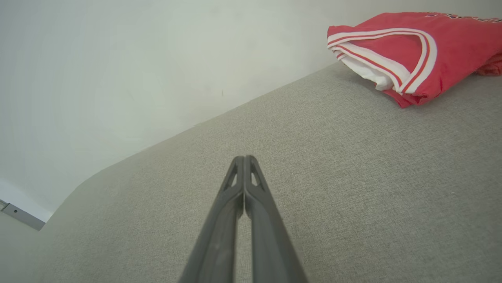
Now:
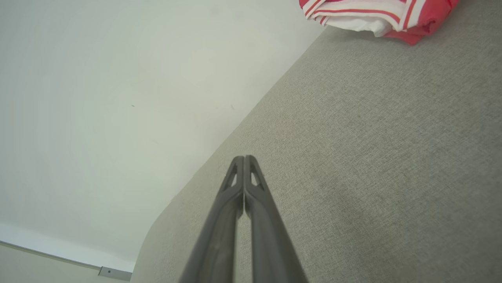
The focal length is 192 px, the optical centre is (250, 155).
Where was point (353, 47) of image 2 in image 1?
[354, 89]
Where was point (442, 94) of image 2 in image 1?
[411, 152]
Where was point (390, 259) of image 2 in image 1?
[333, 265]
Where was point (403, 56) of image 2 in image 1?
[392, 113]
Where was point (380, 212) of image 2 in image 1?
[336, 226]
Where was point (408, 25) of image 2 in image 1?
[407, 91]
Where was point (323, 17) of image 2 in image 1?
[341, 53]
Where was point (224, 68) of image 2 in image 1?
[232, 54]
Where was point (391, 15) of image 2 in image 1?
[396, 77]
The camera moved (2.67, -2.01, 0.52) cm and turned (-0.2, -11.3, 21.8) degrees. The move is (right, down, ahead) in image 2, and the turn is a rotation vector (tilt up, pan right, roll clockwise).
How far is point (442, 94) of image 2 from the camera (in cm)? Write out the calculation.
Same point in image 1: (411, 152)
Lens distortion: too large to triangulate
Depth ≈ 15.2 cm
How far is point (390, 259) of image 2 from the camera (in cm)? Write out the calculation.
Same point in image 1: (333, 265)
Lens distortion: small
Without the rotation = (333, 265) rotated by (0.2, 11.3, -21.8) degrees = (424, 228)
Shift in x = 424 − 390 = 34 px
Pixels from centre = 424 − 250 = 174 px
Depth = (focal length × move right − pixels from centre × move ahead) ÷ shift = (192 × 2.67 − 174 × 0.52) ÷ 34 = (512.64 − 90.48) ÷ 34 = 422.16 ÷ 34 = 12.4 cm
